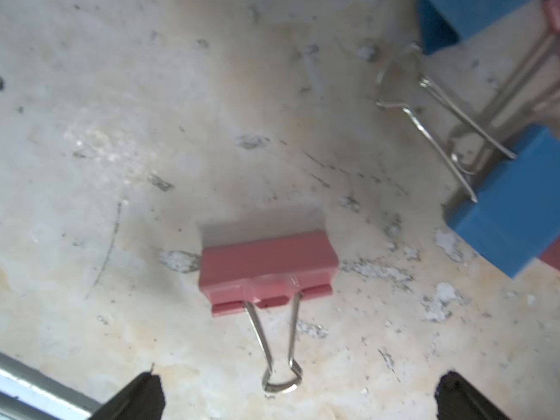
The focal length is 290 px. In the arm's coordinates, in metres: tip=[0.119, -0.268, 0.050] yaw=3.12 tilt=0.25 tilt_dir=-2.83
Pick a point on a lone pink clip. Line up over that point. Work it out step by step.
Lone pink clip: at (266, 265)
Where the gripper would land: (284, 307)
Offset right in the picture ~ -0.008 m
Offset up in the picture ~ 0.027 m
Picture right, in the arm's axes = (cos(yaw), sin(yaw)) = (cos(3.12), sin(3.12)) = (-1.000, 0.022)
Picture up, in the arm's axes = (-sin(yaw), cos(yaw)) = (-0.022, -1.000)
Move = offset right * picture right + offset up * picture up = -0.008 * (-1.000, 0.022) + 0.027 * (-0.022, -1.000) = (0.007, -0.027) m
Goal = tip + move = (0.119, -0.268) + (0.007, -0.027) = (0.126, -0.295) m
Distance to move = sqrt(0.007**2 + (-0.027)**2) = 0.028 m
Already lined up (within 0.02 m)? 0.028 >= 0.02, so no
